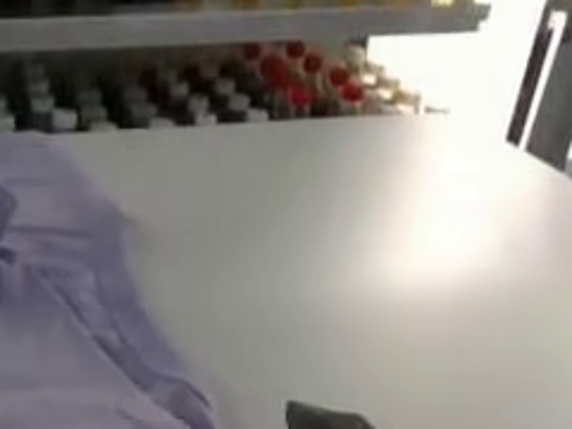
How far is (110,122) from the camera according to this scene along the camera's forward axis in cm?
110.3

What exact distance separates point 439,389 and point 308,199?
0.484 ft

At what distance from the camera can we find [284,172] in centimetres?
45.0

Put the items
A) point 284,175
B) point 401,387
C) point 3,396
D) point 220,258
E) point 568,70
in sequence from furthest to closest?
1. point 568,70
2. point 284,175
3. point 220,258
4. point 401,387
5. point 3,396

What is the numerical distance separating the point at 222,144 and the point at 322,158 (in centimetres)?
5.8

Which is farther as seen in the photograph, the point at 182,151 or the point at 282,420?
the point at 182,151

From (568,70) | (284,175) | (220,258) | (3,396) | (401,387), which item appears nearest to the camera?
(3,396)

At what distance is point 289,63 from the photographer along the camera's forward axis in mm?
1253

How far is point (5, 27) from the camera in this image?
0.90 meters

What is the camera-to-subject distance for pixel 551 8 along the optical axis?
43.09 inches

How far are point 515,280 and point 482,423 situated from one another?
10.8cm

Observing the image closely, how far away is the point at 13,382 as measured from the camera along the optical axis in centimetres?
26.0

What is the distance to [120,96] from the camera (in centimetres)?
114.2

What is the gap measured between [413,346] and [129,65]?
100.6 centimetres

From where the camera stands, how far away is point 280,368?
0.971 feet

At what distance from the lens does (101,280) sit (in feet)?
1.07

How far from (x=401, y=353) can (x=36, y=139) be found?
0.783ft

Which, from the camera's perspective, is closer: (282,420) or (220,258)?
(282,420)

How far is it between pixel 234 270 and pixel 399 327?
0.239 feet

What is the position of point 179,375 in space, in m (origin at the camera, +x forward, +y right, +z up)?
(0.278, -0.038, -0.057)

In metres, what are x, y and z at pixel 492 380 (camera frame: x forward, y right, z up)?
(0.313, 0.074, -0.062)

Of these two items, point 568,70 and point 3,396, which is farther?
point 568,70

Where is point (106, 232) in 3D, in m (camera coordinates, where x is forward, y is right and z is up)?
(0.359, -0.084, -0.008)
